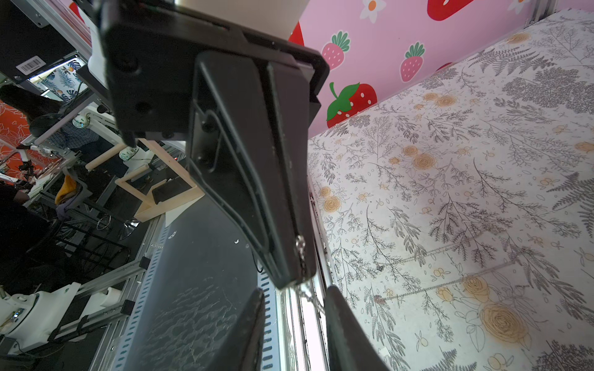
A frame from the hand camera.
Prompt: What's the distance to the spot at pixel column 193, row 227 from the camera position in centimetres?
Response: 62.7 centimetres

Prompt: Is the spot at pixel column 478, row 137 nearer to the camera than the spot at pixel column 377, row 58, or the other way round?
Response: the spot at pixel column 478, row 137

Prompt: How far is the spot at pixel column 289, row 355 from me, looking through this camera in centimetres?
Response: 32.4 centimetres

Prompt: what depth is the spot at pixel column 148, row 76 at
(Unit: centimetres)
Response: 7.9 centimetres

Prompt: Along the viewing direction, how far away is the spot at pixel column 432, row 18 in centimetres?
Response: 53.5 centimetres

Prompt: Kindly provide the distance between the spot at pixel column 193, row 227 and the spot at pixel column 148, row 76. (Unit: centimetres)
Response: 62.3 centimetres

